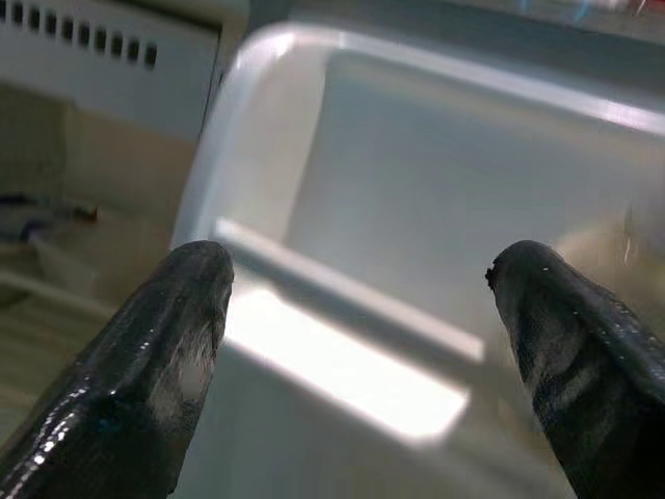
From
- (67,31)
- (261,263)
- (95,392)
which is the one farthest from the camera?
(67,31)

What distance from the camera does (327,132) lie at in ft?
0.618

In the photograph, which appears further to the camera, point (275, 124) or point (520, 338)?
point (275, 124)

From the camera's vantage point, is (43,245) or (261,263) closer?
(261,263)

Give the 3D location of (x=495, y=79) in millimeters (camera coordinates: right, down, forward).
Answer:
(69, -71, 178)

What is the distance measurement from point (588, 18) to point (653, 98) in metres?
0.041

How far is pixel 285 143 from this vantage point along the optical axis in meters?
0.172

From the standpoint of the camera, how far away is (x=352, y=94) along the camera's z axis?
7.33 inches

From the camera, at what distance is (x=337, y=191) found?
19.5 cm

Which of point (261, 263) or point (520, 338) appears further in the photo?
point (261, 263)

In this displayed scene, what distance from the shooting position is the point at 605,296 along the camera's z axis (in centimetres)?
7.3

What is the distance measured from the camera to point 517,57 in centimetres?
17.9

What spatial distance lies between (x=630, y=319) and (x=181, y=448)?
0.078 m

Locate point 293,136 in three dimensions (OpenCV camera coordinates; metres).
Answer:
(-0.017, -0.046, 0.175)

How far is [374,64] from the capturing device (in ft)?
0.614

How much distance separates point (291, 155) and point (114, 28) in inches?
11.11

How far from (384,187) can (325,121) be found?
40 millimetres

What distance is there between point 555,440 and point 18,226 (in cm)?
61.2

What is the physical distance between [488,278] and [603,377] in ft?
0.154

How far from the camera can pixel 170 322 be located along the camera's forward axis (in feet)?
0.218

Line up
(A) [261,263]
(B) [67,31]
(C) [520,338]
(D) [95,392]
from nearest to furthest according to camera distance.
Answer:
(D) [95,392]
(C) [520,338]
(A) [261,263]
(B) [67,31]

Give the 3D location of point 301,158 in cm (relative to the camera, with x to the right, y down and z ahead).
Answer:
(-1.4, -3.8, 18.2)

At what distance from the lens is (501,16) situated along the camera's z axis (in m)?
0.178
